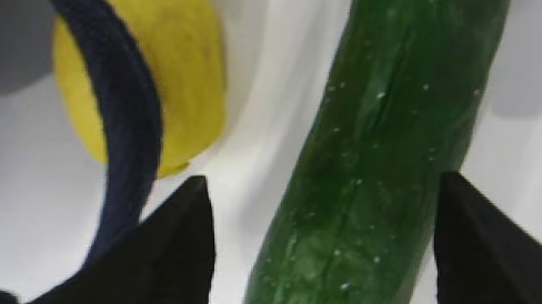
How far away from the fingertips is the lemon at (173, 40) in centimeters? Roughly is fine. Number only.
9
